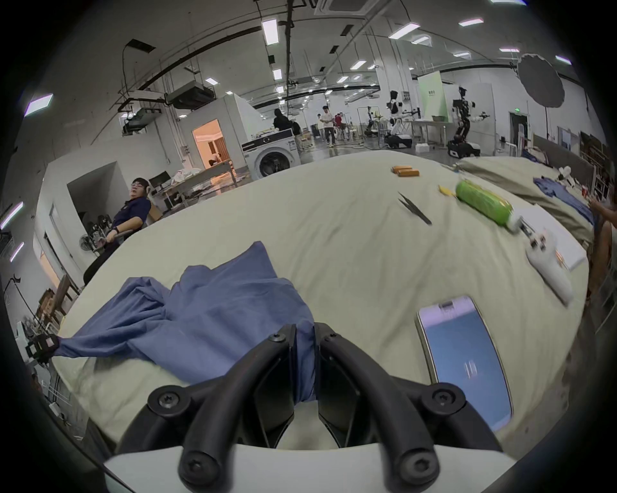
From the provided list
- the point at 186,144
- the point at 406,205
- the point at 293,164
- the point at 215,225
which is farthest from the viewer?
the point at 186,144

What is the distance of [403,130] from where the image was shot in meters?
3.787

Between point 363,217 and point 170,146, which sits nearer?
point 363,217

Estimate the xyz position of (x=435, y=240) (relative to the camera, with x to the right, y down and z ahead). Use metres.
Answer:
(0.200, -0.010, 0.244)

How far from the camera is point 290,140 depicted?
1.786 m

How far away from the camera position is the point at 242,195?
0.766m

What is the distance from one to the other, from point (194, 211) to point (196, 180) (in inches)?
54.70

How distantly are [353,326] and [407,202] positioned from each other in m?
0.299

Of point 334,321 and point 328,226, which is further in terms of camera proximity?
point 328,226

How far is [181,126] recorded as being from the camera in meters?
4.836

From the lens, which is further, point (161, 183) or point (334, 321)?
point (161, 183)

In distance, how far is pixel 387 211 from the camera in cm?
35.0

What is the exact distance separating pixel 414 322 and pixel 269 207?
0.484 meters

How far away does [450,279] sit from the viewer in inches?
7.18

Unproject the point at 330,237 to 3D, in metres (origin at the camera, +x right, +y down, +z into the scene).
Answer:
(0.039, -0.016, 0.323)

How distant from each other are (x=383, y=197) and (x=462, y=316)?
33.7 cm

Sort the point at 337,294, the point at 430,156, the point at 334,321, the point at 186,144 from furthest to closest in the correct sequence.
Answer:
the point at 186,144, the point at 430,156, the point at 337,294, the point at 334,321

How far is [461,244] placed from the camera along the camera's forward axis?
0.220 meters

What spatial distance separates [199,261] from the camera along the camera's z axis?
0.379m

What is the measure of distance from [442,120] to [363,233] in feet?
16.987

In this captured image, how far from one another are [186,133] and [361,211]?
7.895 meters

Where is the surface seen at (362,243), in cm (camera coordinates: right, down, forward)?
(8.7, -0.5, 28.8)

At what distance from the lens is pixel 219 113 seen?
4.946 m
